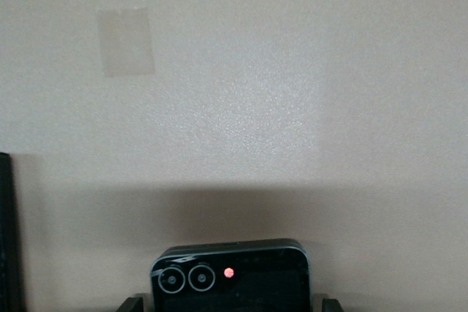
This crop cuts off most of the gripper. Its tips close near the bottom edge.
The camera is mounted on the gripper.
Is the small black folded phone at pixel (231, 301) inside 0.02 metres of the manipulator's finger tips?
No.
